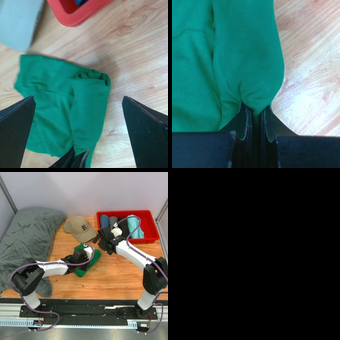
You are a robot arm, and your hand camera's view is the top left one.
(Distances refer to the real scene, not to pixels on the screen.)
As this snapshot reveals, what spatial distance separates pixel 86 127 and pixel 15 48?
0.208 metres

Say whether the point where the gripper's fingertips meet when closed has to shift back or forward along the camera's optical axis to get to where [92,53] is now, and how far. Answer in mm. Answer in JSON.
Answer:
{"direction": "forward", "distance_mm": 108}

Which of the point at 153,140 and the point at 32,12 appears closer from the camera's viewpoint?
the point at 153,140

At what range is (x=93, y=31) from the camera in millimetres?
247

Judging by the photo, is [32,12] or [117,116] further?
[117,116]

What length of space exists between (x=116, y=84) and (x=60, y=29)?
0.136 metres

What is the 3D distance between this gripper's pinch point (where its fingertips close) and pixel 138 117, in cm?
6.1

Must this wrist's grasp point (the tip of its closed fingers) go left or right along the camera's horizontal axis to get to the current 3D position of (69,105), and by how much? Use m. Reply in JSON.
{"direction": "left", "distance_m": 0.023}

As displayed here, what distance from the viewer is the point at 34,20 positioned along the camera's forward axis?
0.238 metres

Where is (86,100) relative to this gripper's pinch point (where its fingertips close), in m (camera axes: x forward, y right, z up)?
(0.075, 0.009, -0.007)

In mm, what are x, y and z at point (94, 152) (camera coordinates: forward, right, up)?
(309, 21, -141)

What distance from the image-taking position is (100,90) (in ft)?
0.751

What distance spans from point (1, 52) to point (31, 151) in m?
0.252

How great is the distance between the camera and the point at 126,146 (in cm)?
28.1

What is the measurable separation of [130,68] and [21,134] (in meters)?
0.189

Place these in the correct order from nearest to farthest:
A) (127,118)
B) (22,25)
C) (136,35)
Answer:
(127,118) < (136,35) < (22,25)

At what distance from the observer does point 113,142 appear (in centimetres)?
28.8

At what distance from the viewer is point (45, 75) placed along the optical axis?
29.0 centimetres

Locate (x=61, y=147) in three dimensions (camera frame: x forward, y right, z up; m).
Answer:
(0.319, -0.049, -0.137)

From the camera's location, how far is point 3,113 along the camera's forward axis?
10.0 cm

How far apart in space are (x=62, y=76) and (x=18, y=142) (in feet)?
0.592

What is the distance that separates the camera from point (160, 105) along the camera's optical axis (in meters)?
0.242

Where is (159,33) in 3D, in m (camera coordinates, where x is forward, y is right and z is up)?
(0.216, 0.108, 0.071)

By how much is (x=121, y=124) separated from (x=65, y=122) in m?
0.109

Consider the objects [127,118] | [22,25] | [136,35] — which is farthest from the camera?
[22,25]

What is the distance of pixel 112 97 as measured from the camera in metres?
0.265

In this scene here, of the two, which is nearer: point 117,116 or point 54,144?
point 117,116
